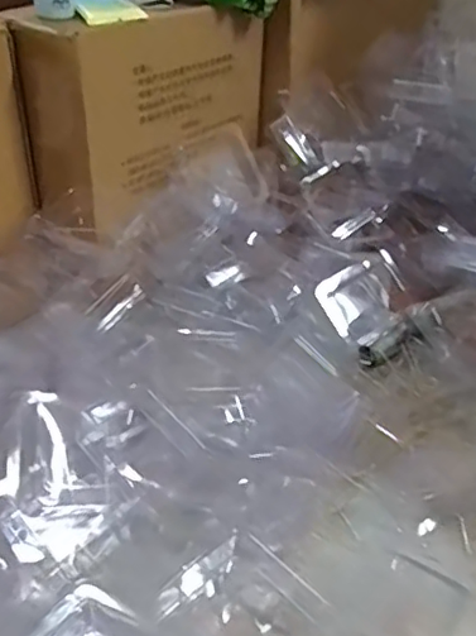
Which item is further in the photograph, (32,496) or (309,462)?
(309,462)

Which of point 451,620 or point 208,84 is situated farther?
point 208,84

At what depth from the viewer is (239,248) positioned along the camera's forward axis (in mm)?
679

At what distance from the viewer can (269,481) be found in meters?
0.516

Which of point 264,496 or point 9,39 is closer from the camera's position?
point 264,496

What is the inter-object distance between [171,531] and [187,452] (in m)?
0.064

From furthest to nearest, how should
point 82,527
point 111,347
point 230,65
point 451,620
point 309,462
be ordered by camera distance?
1. point 230,65
2. point 111,347
3. point 309,462
4. point 82,527
5. point 451,620

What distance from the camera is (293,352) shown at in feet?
2.042

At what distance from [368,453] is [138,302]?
239 millimetres

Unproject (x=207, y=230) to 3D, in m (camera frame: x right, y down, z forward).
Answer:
(-0.028, -0.081, 0.660)

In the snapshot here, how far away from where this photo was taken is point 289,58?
0.799 m

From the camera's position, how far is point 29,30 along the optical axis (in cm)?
59.9

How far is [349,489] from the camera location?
520mm

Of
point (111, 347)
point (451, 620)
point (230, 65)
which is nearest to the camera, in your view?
point (451, 620)

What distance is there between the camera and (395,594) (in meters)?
0.450

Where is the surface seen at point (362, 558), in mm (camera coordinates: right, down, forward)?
(84, 161, 475)

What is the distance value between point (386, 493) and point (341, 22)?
0.573 m

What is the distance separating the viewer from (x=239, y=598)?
443 mm

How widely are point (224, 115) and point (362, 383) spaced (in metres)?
0.344

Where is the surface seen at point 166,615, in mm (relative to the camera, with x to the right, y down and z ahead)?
(-43, 179, 432)

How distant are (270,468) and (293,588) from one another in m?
0.097

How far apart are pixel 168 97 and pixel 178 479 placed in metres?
0.376

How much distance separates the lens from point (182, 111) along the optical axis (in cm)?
71.4
